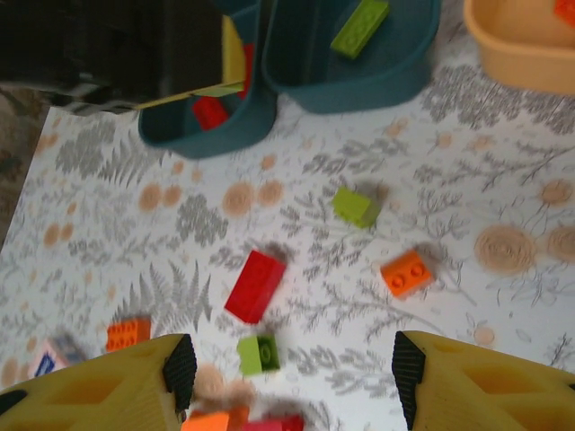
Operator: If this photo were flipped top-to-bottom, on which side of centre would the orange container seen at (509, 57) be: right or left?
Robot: right
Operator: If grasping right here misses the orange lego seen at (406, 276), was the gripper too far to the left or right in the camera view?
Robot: left
